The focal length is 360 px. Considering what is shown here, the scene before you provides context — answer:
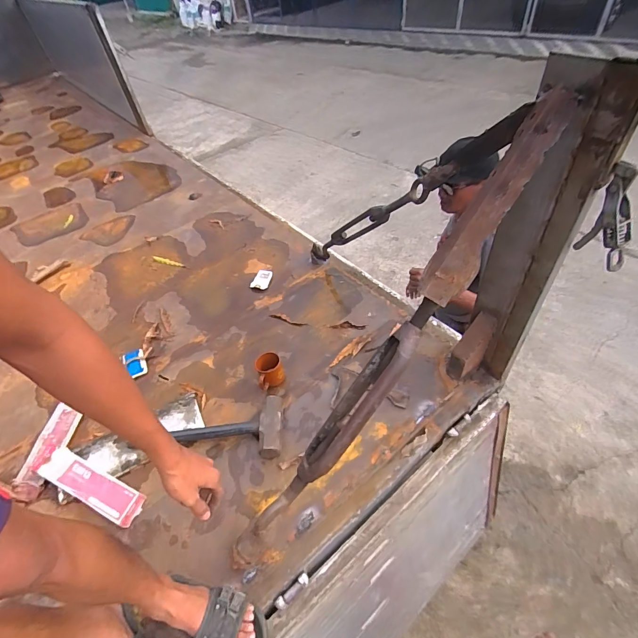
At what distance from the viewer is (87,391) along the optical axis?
0.356 m

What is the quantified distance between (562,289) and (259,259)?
2013 millimetres

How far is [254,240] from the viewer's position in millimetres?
1622

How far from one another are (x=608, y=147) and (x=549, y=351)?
6.315ft

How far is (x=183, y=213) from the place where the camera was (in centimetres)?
188.2

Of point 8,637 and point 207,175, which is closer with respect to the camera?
point 8,637

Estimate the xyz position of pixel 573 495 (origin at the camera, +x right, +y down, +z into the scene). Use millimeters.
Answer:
(1189, 825, 1707)

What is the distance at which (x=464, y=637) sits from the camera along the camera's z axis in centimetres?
146.8

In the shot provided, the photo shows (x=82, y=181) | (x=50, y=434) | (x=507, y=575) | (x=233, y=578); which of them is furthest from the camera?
(x=82, y=181)

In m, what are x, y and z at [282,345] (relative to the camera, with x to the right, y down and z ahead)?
(-0.122, 0.088, 1.224)

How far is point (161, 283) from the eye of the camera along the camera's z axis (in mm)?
1486

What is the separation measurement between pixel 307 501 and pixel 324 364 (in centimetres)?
39.9

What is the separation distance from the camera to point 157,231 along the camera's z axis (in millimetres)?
1755

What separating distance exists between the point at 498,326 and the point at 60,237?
1945 millimetres

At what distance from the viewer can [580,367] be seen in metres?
2.101

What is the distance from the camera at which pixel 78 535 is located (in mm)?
506

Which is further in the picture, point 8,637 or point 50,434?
point 50,434

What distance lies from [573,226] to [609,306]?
207.2cm

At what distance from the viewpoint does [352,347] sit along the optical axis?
1.166 m

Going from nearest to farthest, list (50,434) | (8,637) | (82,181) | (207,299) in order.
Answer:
(8,637), (50,434), (207,299), (82,181)

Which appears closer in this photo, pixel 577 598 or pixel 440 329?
pixel 440 329

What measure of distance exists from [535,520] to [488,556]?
28.3cm

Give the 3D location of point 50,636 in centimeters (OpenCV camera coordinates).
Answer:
(-41.2, 48.7, 56.0)
